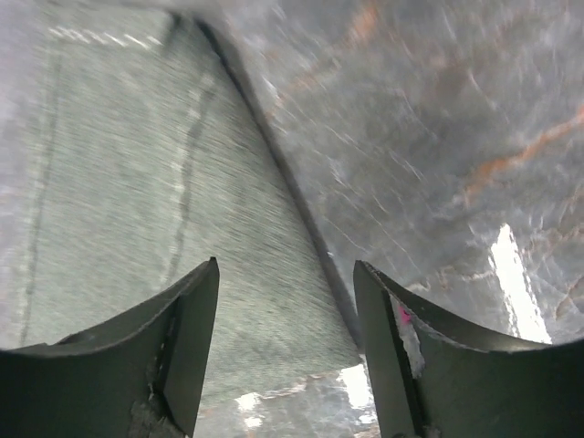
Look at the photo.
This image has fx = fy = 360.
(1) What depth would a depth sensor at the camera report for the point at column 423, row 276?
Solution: 18.1 centimetres.
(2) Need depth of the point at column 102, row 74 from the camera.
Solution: 27.2 centimetres.
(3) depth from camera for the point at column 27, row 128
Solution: 31.7 centimetres.
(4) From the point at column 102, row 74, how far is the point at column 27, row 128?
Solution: 10.6 centimetres.
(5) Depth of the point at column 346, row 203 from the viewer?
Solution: 19.6 centimetres.
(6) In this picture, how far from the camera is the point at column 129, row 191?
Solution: 26.7 centimetres.
